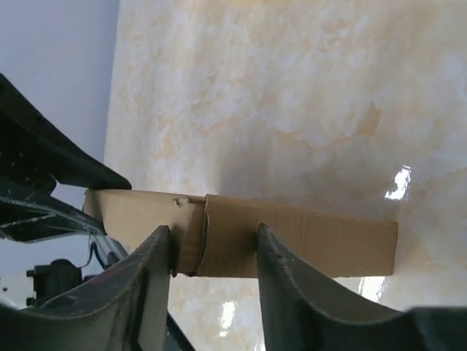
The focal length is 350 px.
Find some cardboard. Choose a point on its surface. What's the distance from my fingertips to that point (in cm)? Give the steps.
Where the fingertips would meet: at (217, 233), depth ≈ 14.9 cm
Cardboard: at (212, 227), depth ≈ 14.4 cm
Forward = object depth − fingertip depth = 14.4 − 14.9 = -0.5 cm
Right of the fingertips ≈ -0.2 cm
Down from the fingertips ≈ -0.3 cm
Straight-line distance = √(forward² + right² + down²) = √((-0.5)² + (-0.2)² + (-0.3)²) = 0.6 cm
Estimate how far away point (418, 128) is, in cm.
19.4
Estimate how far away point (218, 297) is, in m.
0.36
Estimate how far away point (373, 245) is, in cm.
19.4
